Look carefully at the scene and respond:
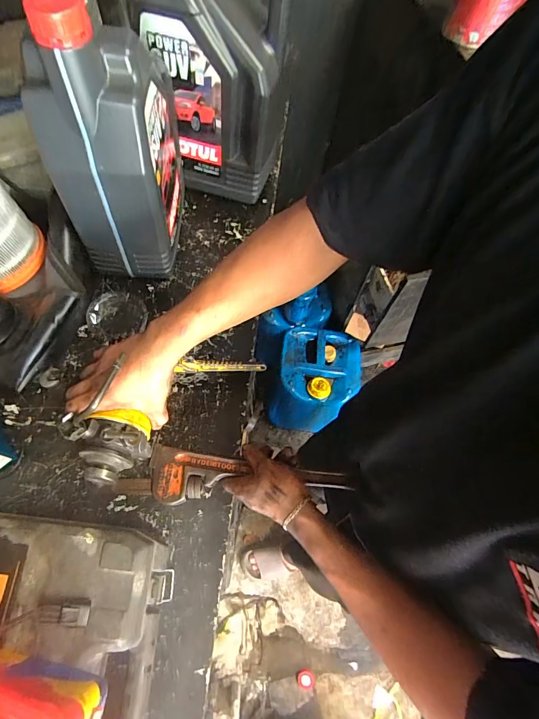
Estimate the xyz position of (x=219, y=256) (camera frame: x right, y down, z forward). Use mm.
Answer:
(-97, -182, 670)

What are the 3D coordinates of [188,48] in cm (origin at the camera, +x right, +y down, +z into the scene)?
(-11.8, -42.5, 53.0)

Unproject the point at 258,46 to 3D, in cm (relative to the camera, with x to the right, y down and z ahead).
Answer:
(-2.1, -43.3, 54.8)

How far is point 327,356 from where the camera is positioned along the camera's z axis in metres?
1.252

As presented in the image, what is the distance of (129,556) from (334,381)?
0.936 metres

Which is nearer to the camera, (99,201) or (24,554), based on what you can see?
(24,554)

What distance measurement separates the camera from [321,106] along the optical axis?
3.763 ft

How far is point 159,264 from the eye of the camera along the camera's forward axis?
1.932ft

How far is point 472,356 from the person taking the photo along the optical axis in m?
0.244

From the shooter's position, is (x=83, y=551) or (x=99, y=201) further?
(x=99, y=201)

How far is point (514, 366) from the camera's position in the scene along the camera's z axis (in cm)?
21.7

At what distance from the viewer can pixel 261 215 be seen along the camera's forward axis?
2.381 feet

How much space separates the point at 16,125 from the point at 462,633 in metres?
0.999

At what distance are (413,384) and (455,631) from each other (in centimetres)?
22.0

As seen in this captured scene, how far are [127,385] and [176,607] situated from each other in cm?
28.8

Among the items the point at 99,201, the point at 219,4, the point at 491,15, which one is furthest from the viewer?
the point at 491,15

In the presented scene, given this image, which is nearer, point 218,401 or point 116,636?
point 116,636

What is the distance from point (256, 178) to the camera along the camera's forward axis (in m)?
0.678

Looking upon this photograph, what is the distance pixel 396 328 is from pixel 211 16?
0.818 m

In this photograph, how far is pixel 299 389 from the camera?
1.155 m

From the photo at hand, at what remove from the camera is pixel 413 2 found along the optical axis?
2.739 feet

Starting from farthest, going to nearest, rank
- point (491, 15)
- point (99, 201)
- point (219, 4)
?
point (491, 15), point (219, 4), point (99, 201)

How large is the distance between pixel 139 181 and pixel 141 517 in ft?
1.436
